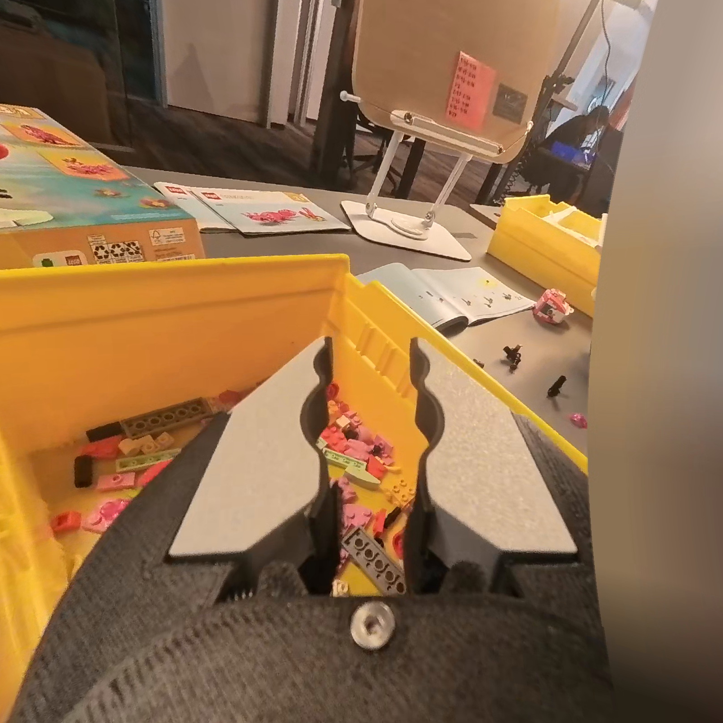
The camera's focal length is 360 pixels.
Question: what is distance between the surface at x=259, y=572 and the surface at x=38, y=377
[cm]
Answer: roughly 18.6 cm

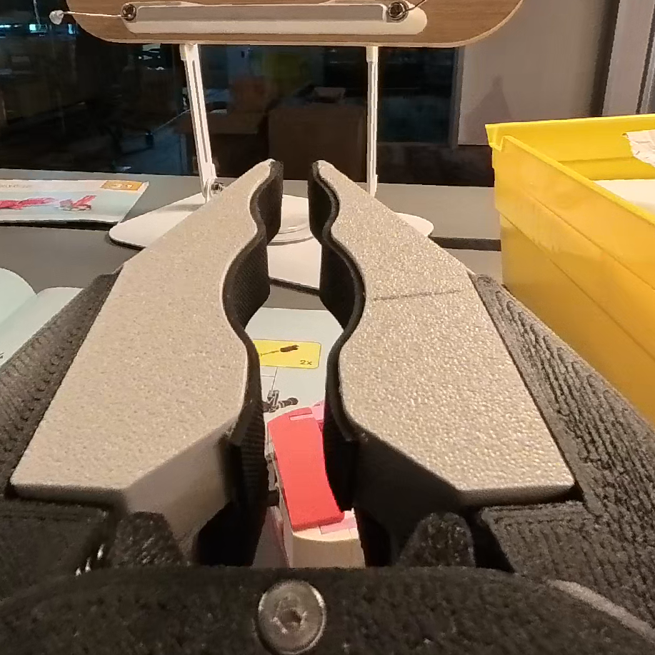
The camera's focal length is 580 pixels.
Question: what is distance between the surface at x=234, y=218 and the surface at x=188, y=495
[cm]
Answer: roughly 5.3 cm

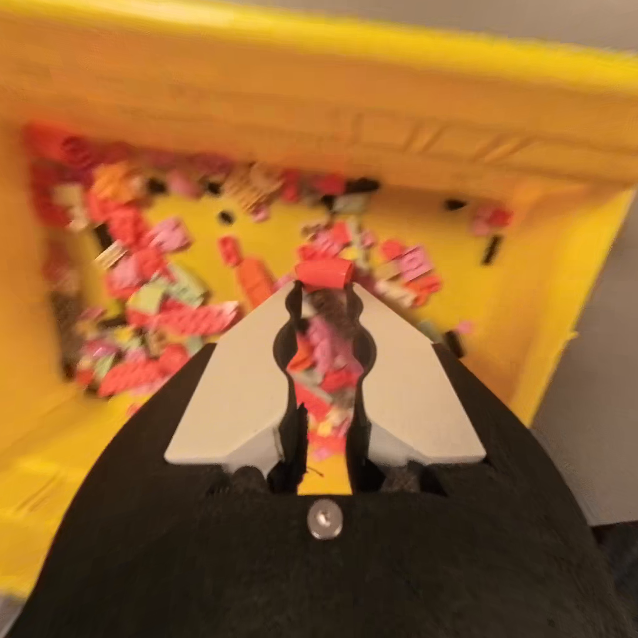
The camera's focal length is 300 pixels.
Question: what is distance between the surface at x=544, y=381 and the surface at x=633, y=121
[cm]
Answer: roughly 10.0 cm

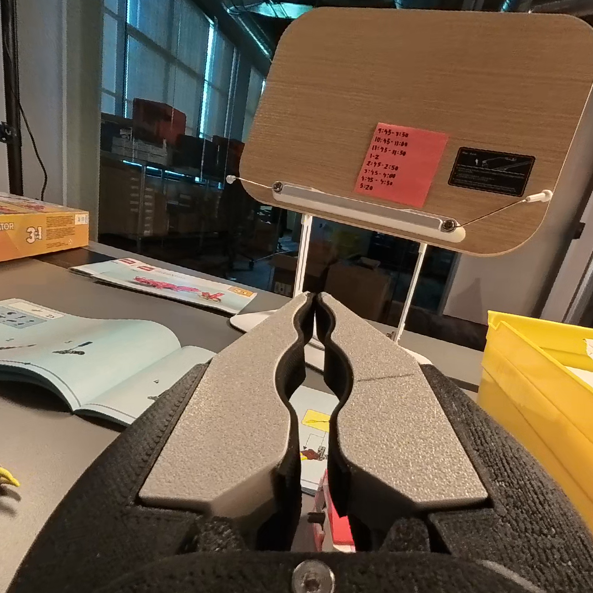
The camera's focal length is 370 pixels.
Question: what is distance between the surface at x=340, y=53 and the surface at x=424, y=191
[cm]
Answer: roughly 19.5 cm

